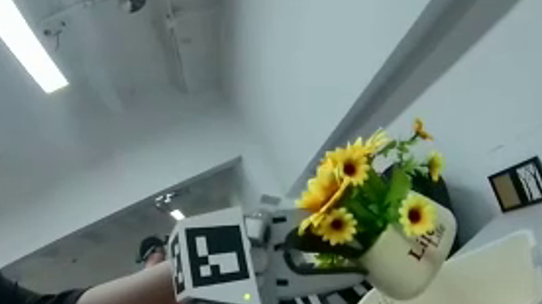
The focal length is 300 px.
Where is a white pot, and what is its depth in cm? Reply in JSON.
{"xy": [401, 265], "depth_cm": 28.6}
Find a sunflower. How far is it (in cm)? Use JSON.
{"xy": [415, 212], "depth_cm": 29.9}
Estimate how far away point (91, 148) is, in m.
2.70
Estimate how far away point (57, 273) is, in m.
4.10
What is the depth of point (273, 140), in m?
2.50
